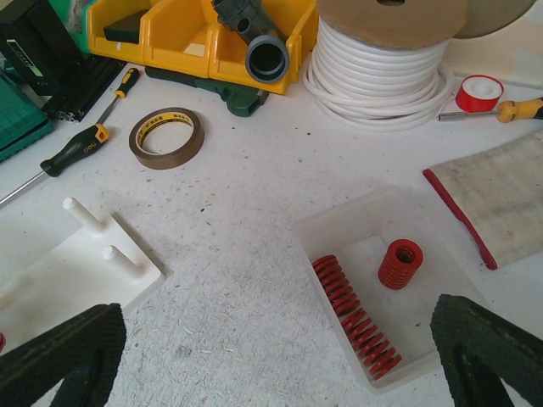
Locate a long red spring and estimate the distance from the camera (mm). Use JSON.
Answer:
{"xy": [355, 318], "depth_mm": 283}

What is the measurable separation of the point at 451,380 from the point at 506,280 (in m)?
0.294

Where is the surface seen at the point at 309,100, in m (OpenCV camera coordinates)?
(0.058, -0.147, 0.477)

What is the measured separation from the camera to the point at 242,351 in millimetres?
302

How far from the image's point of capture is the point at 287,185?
0.399 meters

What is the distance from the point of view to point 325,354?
0.294 meters

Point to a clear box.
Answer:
(339, 225)

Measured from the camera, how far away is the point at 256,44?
0.402m

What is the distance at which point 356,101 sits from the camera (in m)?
0.414

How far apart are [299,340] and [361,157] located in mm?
231

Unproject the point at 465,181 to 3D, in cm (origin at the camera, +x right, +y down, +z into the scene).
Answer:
(22.0, -2.4, 36.7)

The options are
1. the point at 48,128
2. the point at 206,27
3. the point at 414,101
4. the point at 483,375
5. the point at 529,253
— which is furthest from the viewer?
the point at 206,27

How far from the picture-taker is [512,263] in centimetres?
32.3

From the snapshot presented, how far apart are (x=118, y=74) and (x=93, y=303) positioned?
39.9 cm

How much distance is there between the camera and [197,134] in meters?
0.436

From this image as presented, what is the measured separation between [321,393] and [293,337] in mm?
50

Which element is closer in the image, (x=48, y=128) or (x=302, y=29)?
(x=302, y=29)

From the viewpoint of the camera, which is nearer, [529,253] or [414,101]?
[529,253]

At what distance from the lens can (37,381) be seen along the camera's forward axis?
0.208ft
